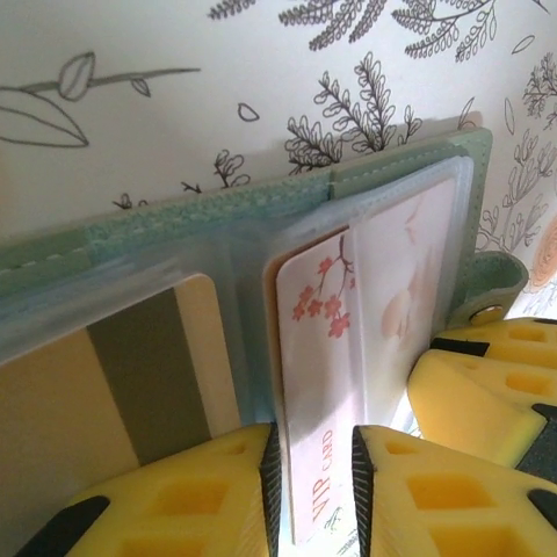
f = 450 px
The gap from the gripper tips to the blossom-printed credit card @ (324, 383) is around 1.3 centimetres.
